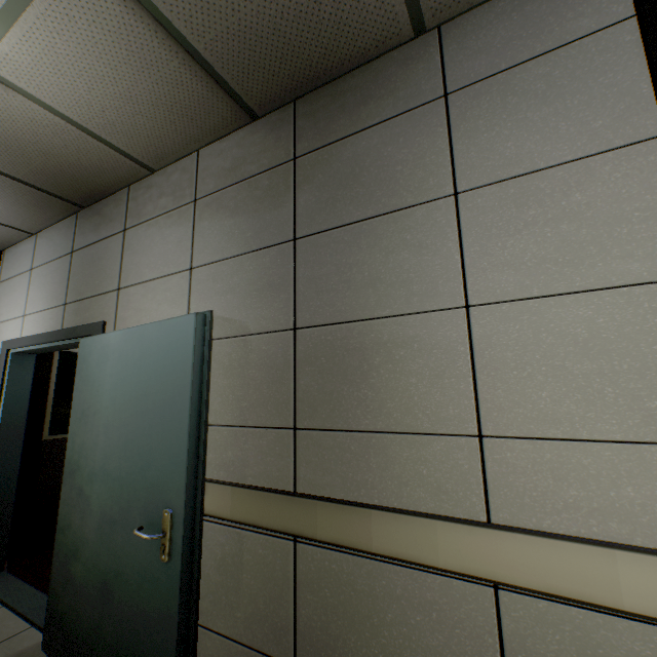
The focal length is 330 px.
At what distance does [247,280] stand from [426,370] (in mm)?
1112

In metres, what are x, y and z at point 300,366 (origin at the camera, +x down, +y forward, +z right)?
(0.19, 1.62, -0.14)

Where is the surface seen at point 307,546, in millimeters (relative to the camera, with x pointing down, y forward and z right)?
(966, 1455, -93)

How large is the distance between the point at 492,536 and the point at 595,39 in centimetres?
182

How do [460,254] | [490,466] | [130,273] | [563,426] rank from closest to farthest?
1. [563,426]
2. [490,466]
3. [460,254]
4. [130,273]

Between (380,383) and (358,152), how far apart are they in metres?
1.15

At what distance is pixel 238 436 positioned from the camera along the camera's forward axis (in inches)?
68.4

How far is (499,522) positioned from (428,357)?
61cm

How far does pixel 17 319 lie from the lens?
334 cm

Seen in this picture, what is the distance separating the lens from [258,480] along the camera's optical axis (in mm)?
1634

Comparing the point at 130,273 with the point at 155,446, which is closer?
the point at 155,446

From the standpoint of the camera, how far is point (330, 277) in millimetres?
1615

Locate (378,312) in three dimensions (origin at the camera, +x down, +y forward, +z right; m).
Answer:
(-0.07, 1.46, 0.22)

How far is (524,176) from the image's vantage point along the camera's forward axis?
4.14ft

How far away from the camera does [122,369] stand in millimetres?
2062

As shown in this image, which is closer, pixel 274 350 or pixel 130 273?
pixel 274 350

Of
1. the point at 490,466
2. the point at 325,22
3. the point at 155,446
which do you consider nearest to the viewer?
the point at 490,466

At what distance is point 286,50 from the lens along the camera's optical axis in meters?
1.62

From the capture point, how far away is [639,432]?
1.00m

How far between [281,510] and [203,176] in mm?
2100

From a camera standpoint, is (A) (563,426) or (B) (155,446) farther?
(B) (155,446)

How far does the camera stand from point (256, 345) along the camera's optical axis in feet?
5.83

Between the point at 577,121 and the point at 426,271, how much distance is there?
0.74 m
